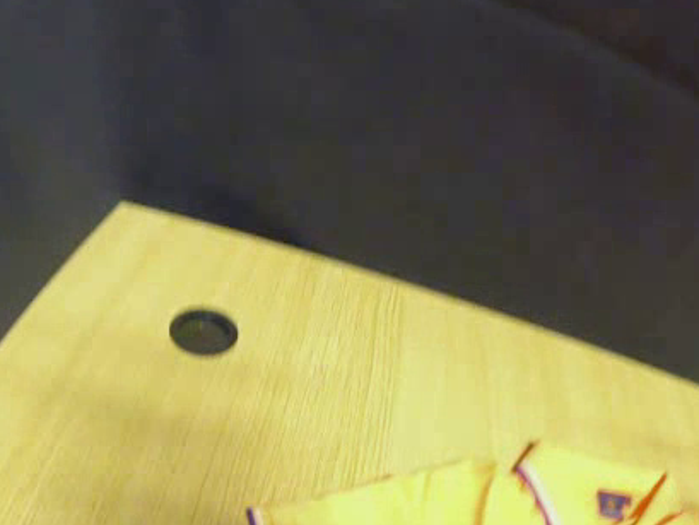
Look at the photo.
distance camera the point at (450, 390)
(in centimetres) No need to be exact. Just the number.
46
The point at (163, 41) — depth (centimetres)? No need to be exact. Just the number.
44
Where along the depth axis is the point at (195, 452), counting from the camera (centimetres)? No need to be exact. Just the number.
34
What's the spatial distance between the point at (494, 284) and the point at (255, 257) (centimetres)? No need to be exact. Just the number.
24
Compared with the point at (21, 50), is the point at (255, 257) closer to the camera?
no
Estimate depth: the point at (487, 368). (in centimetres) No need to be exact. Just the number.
50
